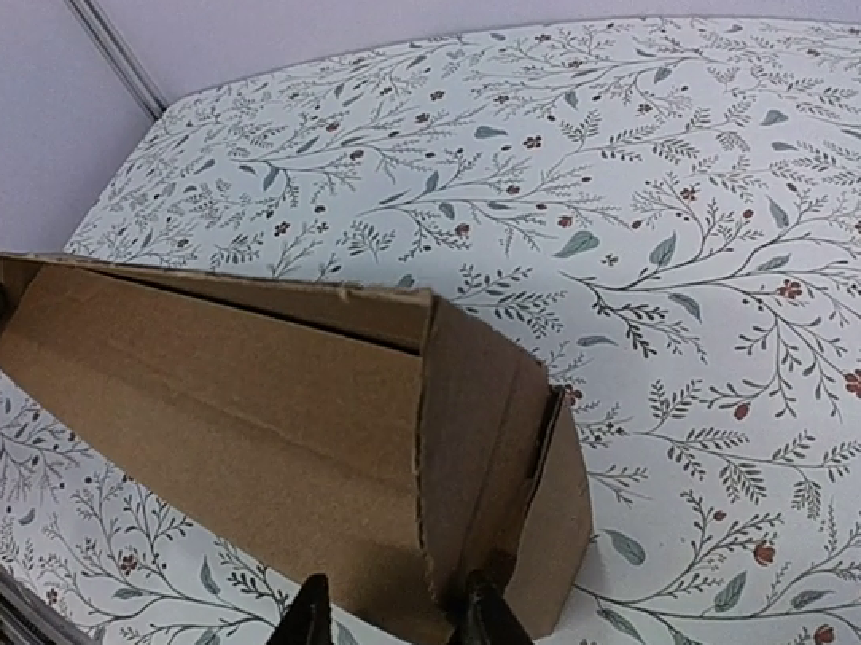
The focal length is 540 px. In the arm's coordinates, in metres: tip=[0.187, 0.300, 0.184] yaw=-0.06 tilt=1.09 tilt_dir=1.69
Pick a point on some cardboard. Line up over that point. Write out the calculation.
Cardboard: pixel (207, 398)
Going straight down, the gripper lands at: (405, 597)
Offset right in the image ≈ -0.053 m
Offset up in the image ≈ 0.053 m
Image right, in the arm's axes = (cos(yaw), sin(yaw)) = (cos(-0.06), sin(-0.06)) = (0.998, -0.060)
Image up, in the arm's axes = (-sin(yaw), cos(yaw)) = (0.060, 0.998)
Move = offset right × image right + offset up × image up = -0.053 × (0.998, -0.060) + 0.053 × (0.060, 0.998) = (-0.050, 0.056) m
Goal = tip + move = (0.187, 0.300) + (-0.050, 0.056) = (0.137, 0.356) m
Length of the move = √((-0.050)² + 0.056²) = 0.075 m
Lined up before the move (within 0.02 m)? 0.075 ≥ 0.02, so no
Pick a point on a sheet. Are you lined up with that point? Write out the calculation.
Sheet: pixel (653, 198)
Going straight down, the gripper lands at: (405, 597)
Offset right in the image ≈ 0.138 m
Offset up in the image ≈ 0.262 m
Image right, in the arm's axes = (cos(yaw), sin(yaw)) = (cos(-0.06), sin(-0.06)) = (0.998, -0.060)
Image up, in the arm's axes = (-sin(yaw), cos(yaw)) = (0.060, 0.998)
Move = offset right × image right + offset up × image up = 0.138 × (0.998, -0.060) + 0.262 × (0.060, 0.998) = (0.153, 0.253) m
Goal = tip + move = (0.187, 0.300) + (0.153, 0.253) = (0.340, 0.553) m
Length of the move = √(0.153² + 0.253²) = 0.296 m
Lined up (within 0.02 m)? 0.296 ≥ 0.02, so no
